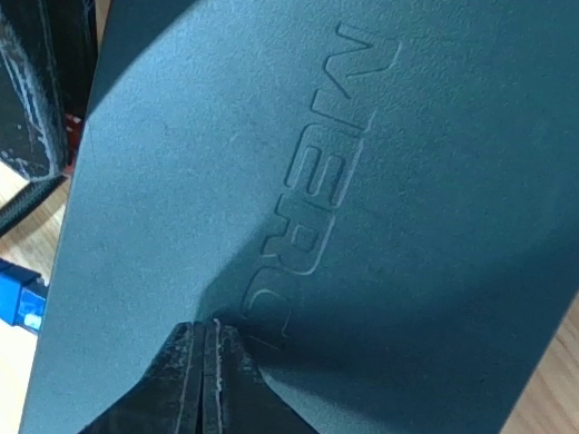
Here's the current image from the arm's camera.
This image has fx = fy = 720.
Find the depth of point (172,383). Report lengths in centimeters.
10.5 centimeters.

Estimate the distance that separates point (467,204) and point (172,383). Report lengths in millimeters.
About 59 millimeters, straight-line.

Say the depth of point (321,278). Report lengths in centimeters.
I'd say 13.7 centimeters.

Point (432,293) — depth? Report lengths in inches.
Maybe 5.2 inches.

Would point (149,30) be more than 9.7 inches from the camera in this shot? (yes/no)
No.

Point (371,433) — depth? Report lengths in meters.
That's 0.141 meters.

